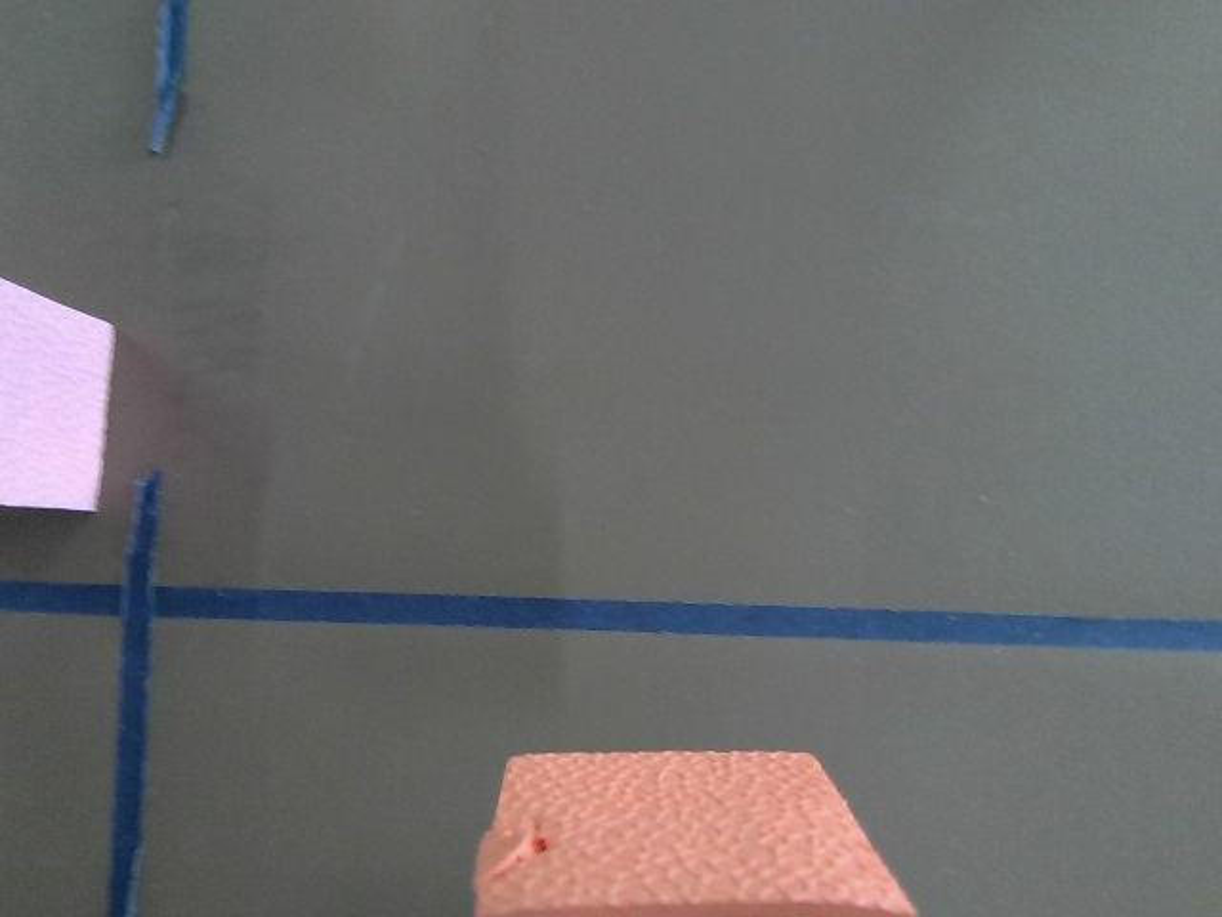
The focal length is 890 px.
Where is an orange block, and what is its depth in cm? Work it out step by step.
Pixel: (688, 837)
Endpoints: (485, 833), (865, 833)
Size in the image = 865 - 485 = 380 px
Real size: about 4.8 cm
Depth = focal length * real size / size in the image = 890 * 4.8 / 380 = 11.2 cm
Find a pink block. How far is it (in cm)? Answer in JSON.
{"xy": [48, 400], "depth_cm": 25.6}
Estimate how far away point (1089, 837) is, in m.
0.27
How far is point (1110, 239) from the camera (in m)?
0.28
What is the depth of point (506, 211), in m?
0.28
